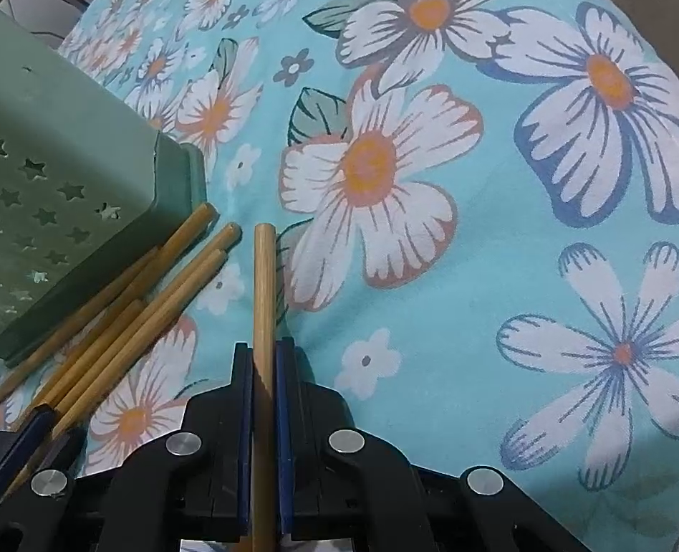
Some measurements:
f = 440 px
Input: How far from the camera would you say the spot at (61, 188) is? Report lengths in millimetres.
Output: The camera is 123mm from the spot at (61, 188).
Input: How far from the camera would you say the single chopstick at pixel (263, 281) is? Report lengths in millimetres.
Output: The camera is 118mm from the single chopstick at pixel (263, 281).
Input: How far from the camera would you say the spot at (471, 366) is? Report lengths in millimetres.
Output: The camera is 88mm from the spot at (471, 366).
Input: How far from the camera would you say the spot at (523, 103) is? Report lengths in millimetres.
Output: The camera is 99mm from the spot at (523, 103).
